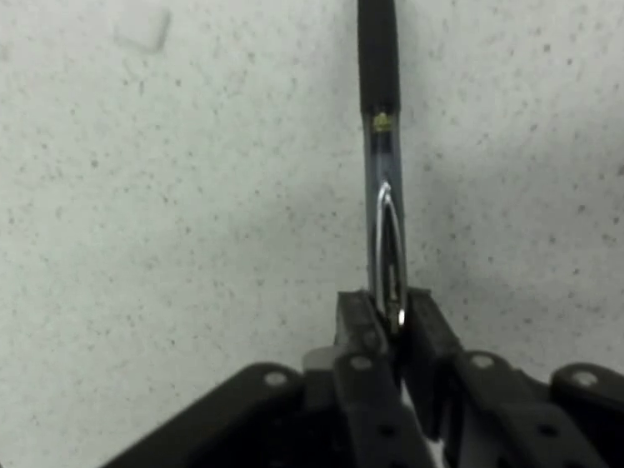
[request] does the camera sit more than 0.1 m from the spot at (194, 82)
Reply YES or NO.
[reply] YES
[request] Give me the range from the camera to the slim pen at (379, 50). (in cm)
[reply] 18.9 cm
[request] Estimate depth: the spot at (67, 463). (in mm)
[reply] 278 mm
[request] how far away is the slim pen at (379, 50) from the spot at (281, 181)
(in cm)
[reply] 5.9 cm
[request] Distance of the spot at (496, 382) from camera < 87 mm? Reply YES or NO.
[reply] NO
